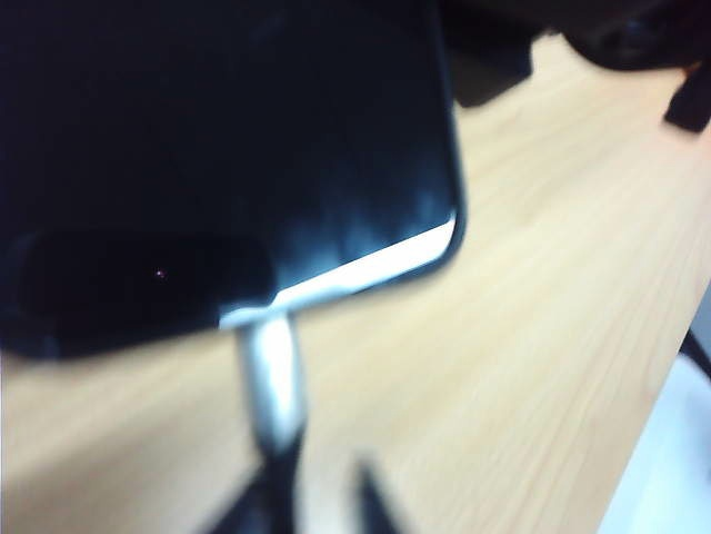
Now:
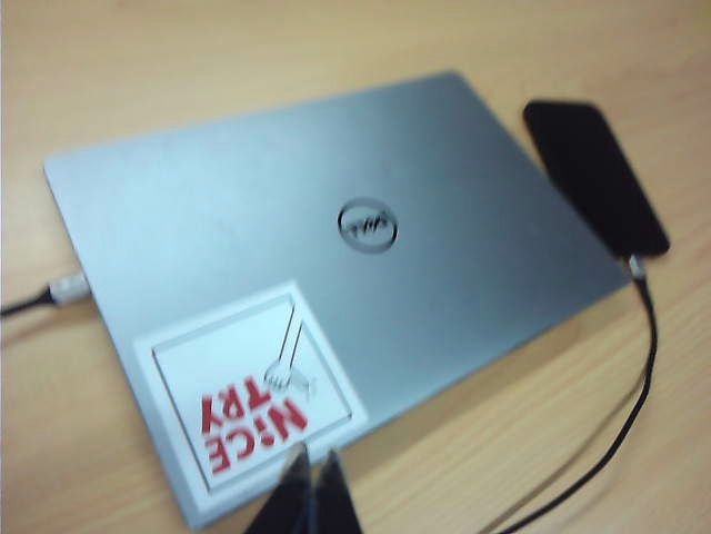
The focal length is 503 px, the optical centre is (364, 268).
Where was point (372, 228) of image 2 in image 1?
out of view
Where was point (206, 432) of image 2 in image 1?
out of view
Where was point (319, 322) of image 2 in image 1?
out of view
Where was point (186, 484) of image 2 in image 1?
out of view
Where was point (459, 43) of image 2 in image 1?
out of view
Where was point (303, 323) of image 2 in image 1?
out of view
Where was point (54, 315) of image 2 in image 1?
out of view
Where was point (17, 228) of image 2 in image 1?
out of view
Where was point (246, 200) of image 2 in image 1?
out of view
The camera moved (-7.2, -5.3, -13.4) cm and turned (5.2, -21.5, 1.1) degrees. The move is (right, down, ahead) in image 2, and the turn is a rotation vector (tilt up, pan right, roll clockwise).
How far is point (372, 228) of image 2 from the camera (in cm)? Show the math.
Same point in image 1: out of view, so can't triangulate
Depth by eye ≈ 32.9 cm
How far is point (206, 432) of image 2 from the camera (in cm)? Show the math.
Same point in image 1: out of view, so can't triangulate
Depth by eye ≈ 24.2 cm
